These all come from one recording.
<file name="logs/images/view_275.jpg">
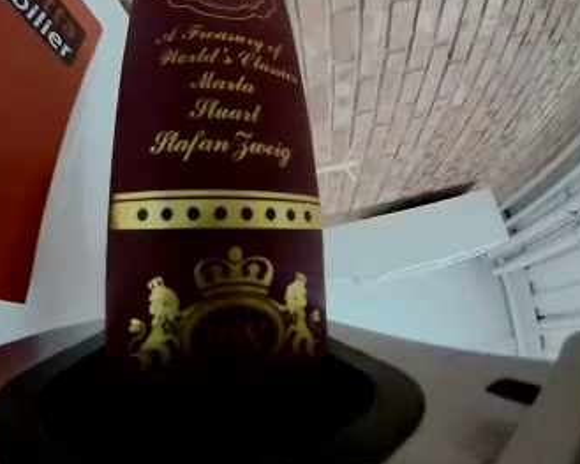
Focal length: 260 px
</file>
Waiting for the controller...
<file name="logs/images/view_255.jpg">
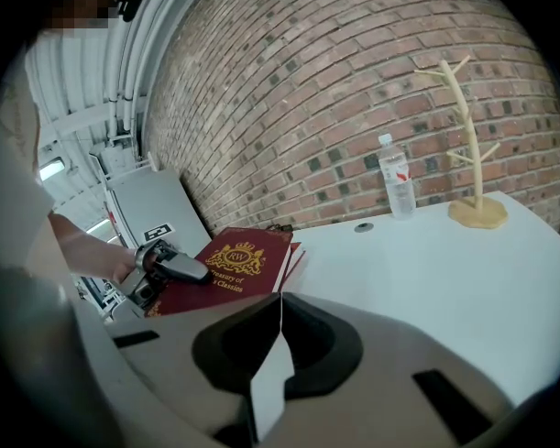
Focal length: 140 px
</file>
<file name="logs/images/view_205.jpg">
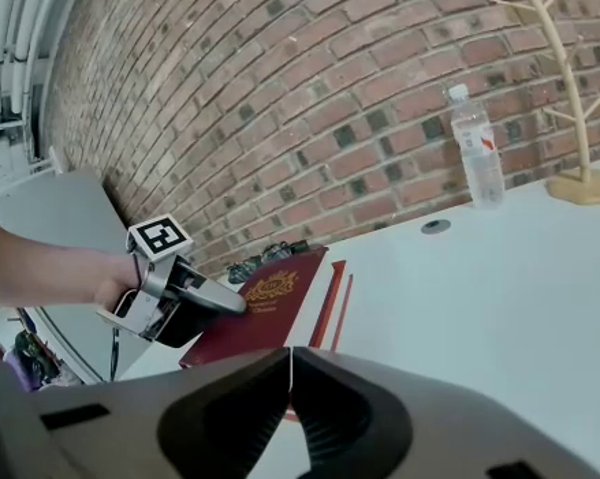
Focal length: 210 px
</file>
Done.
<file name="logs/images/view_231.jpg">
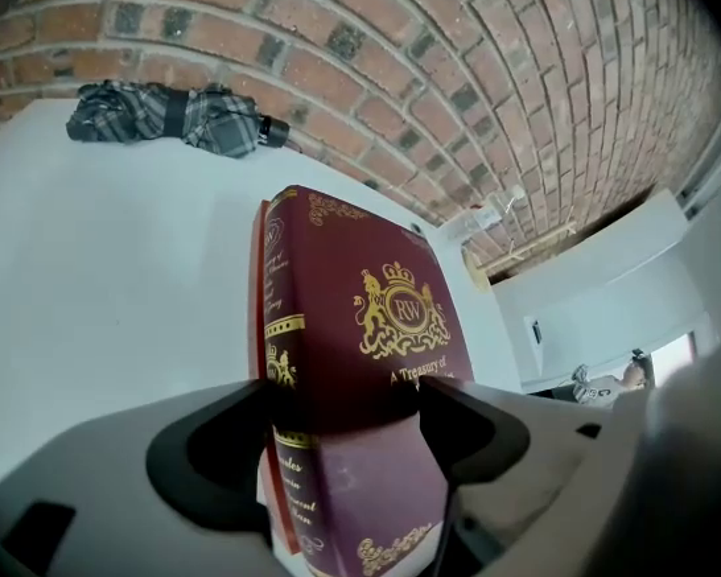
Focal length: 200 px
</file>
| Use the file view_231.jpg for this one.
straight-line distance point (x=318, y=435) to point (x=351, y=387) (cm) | 2.9 |
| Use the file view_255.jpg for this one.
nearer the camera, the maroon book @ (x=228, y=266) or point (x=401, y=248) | maroon book @ (x=228, y=266) |
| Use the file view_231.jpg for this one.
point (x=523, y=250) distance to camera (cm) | 49.6 |
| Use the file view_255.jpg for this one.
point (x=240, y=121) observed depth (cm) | 51.8 |
